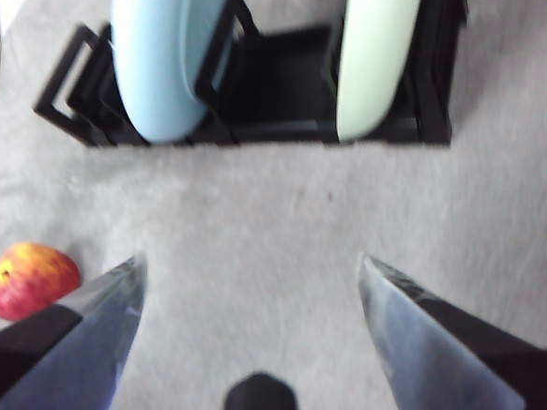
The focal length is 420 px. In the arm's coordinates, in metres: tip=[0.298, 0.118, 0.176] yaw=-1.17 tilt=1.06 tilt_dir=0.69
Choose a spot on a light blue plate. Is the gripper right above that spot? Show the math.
Light blue plate: pixel (168, 1)
Where the gripper would land: (375, 370)
Gap right in the picture ≈ -0.056 m
Gap up in the picture ≈ 0.182 m
Picture right, in the arm's axes = (cos(yaw), sin(yaw)) = (cos(-1.17), sin(-1.17)) = (0.390, -0.921)
Picture up, in the arm's axes = (-sin(yaw), cos(yaw)) = (0.921, 0.390)
Move = gap right × picture right + gap up × picture up = -0.056 × (0.390, -0.921) + 0.182 × (0.921, 0.390) = (0.146, 0.123) m
Goal = tip + move = (0.298, 0.118) + (0.146, 0.123) = (0.444, 0.241) m
Length of the move = √(0.146² + 0.123²) = 0.191 m
Lined up (within 0.02 m)? 0.191 ≥ 0.02, so no
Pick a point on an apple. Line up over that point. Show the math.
Apple: pixel (33, 274)
Where the gripper would land: (375, 370)
Gap right in the picture ≈ -0.267 m
Gap up in the picture ≈ 0.091 m
Picture right, in the arm's axes = (cos(yaw), sin(yaw)) = (cos(-1.17), sin(-1.17)) = (0.390, -0.921)
Picture up, in the arm's axes = (-sin(yaw), cos(yaw)) = (0.921, 0.390)
Move = gap right × picture right + gap up × picture up = -0.267 × (0.390, -0.921) + 0.091 × (0.921, 0.390) = (-0.020, 0.281) m
Goal = tip + move = (0.298, 0.118) + (-0.020, 0.281) = (0.278, 0.399) m
Length of the move = √((-0.020)² + 0.281²) = 0.282 m
Lined up before the move (within 0.02 m)? 0.282 ≥ 0.02, so no
